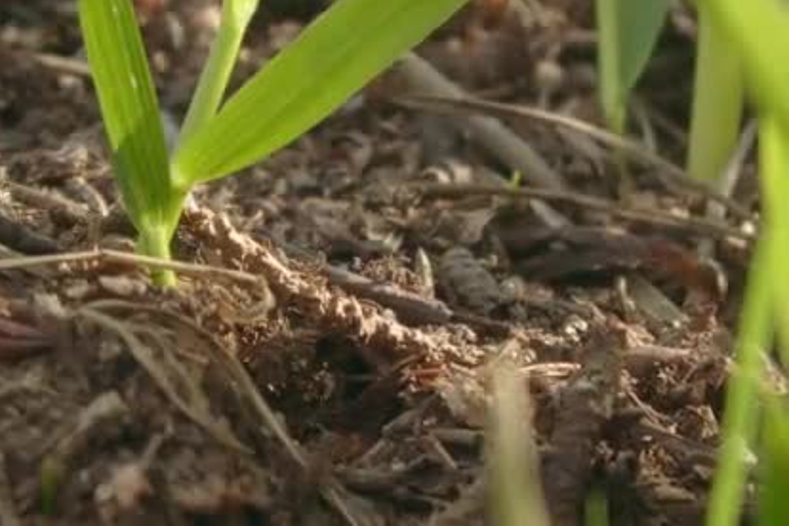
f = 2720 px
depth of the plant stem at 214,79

26.3 cm

